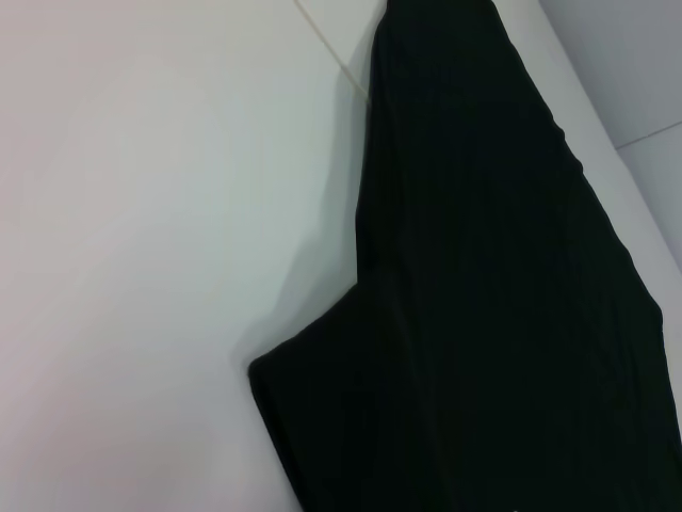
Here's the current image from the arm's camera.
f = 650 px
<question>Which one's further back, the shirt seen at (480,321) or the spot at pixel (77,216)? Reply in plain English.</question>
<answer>Of the shirt seen at (480,321) and the spot at pixel (77,216), the one with the larger depth is the shirt seen at (480,321).</answer>
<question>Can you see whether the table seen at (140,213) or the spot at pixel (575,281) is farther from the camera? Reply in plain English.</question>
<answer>Between the table seen at (140,213) and the spot at pixel (575,281), the object deeper in the scene is the spot at pixel (575,281).</answer>
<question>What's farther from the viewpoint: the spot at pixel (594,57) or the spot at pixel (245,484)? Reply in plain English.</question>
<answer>For the spot at pixel (594,57) versus the spot at pixel (245,484), the deeper object is the spot at pixel (594,57).</answer>
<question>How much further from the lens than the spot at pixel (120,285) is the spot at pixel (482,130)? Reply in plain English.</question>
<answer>Along the viewing axis, the spot at pixel (482,130) lies beyond the spot at pixel (120,285) by 11 inches.</answer>
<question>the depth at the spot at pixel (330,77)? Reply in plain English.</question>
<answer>From where the picture was taken, the spot at pixel (330,77) is about 12 inches away.</answer>
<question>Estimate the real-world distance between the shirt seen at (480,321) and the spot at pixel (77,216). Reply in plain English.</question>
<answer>The spot at pixel (77,216) lies at a distance from the shirt seen at (480,321) of about 9 inches.</answer>
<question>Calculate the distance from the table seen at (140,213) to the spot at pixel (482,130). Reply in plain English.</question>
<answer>From the table seen at (140,213) to the spot at pixel (482,130) it is 13 inches.</answer>
